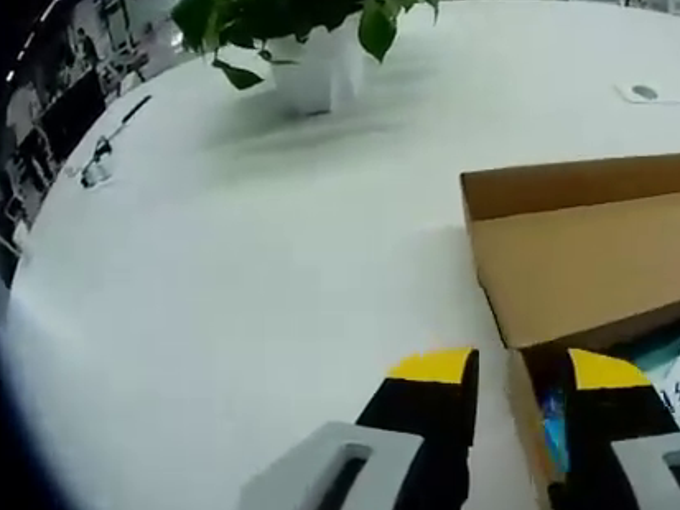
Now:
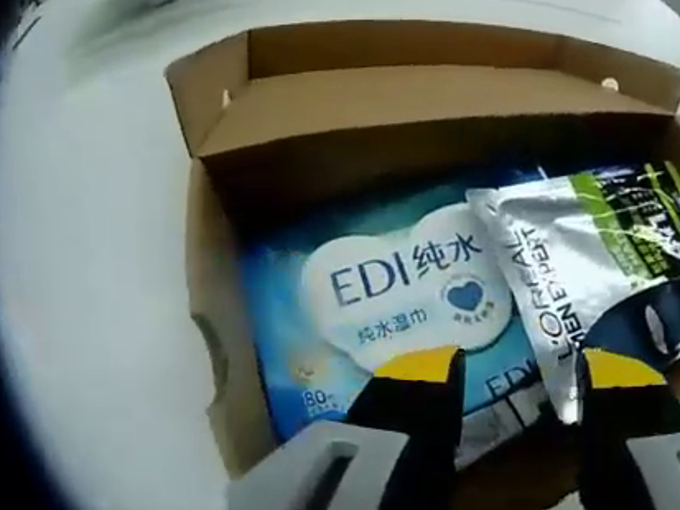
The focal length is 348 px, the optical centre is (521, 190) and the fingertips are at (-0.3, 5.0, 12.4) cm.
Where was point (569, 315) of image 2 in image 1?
out of view
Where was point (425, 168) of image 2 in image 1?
out of view
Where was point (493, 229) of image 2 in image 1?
out of view
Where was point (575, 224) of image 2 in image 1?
out of view
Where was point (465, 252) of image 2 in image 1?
out of view
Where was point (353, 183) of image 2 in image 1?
[626, 337]
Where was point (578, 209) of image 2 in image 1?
out of view
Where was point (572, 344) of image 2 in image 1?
out of view
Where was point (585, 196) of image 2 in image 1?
out of view
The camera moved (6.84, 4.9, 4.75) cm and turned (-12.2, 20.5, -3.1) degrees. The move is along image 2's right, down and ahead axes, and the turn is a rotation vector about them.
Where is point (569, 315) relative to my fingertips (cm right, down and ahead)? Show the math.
Same point in image 1: out of view, so can't triangulate
Depth ≈ 14.4 cm
Right of the camera ≈ 2.1 cm
Down from the camera ≈ 5.5 cm
Offset = (right, down, depth) − fingertips = (2.1, 5.5, 14.4) − (-0.3, 5.0, 12.4) = (2.4, 0.5, 2.0) cm
Would the fingertips close on that exact spot? no
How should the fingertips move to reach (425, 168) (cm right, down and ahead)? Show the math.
Same point in image 1: out of view, so can't triangulate
Depth ≈ 16.8 cm
Right of the camera ≈ -4.8 cm
Down from the camera ≈ -1.1 cm
Offset = (right, down, depth) − fingertips = (-4.8, -1.1, 16.8) − (-0.3, 5.0, 12.4) = (-4.5, -6.1, 4.4) cm
Would the fingertips close on that exact spot? no
